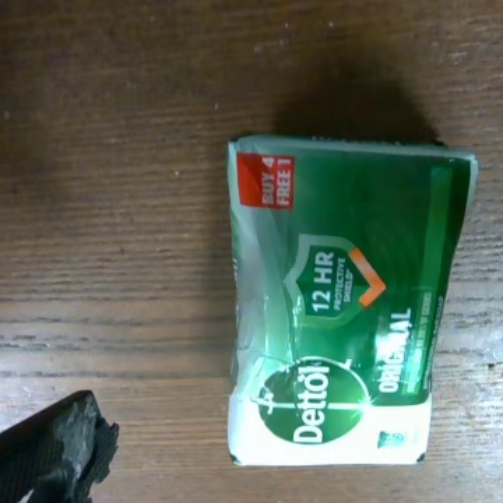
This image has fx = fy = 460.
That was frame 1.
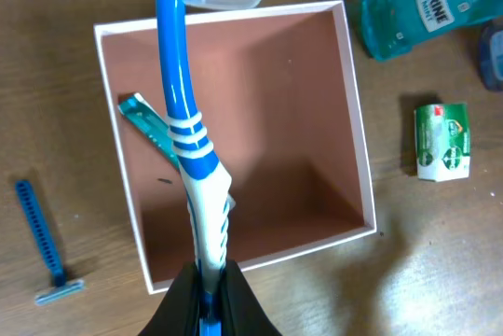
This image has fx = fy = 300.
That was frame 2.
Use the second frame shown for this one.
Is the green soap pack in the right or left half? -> right
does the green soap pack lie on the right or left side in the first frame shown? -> right
